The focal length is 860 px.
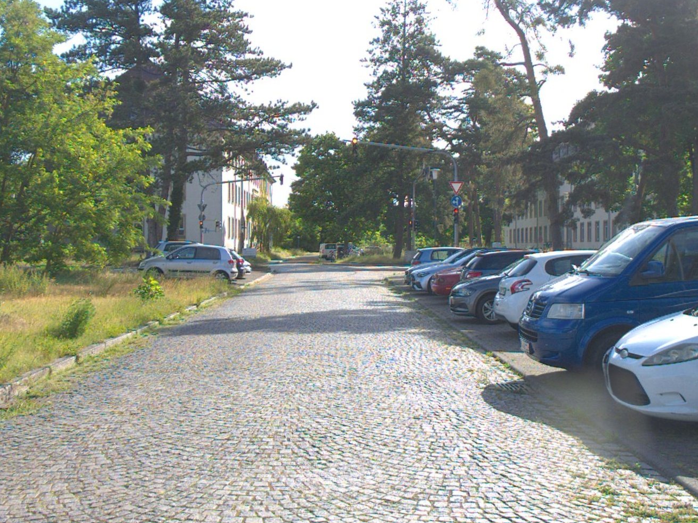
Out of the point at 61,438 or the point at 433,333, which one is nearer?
the point at 61,438

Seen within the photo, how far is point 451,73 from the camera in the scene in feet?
238

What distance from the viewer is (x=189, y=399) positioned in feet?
28.8

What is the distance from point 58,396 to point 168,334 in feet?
19.6

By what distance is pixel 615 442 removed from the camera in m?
7.43

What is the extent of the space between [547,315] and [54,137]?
23.2 metres

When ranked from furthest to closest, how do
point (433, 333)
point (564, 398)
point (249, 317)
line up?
point (249, 317)
point (433, 333)
point (564, 398)

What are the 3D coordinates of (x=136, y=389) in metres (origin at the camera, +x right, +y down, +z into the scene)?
(-2.37, 1.35, 9.63)

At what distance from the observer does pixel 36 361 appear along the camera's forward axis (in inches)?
425

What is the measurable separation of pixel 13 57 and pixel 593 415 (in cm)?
2760

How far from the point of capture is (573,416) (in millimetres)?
8485

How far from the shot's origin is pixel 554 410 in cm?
898

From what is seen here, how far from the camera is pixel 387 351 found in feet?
41.8

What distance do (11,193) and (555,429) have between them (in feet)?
93.4

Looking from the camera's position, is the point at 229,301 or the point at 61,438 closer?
the point at 61,438

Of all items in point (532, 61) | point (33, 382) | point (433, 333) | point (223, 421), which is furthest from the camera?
point (532, 61)

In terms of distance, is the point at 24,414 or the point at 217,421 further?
the point at 24,414

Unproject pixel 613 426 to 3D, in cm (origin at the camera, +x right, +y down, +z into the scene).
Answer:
(238, 142, 780)

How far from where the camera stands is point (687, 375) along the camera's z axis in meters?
7.39

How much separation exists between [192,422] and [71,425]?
1.06 m

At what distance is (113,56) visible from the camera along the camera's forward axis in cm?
5107

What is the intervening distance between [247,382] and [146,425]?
2410 mm

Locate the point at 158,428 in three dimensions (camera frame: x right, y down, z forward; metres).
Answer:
(-1.61, 1.35, 7.30)
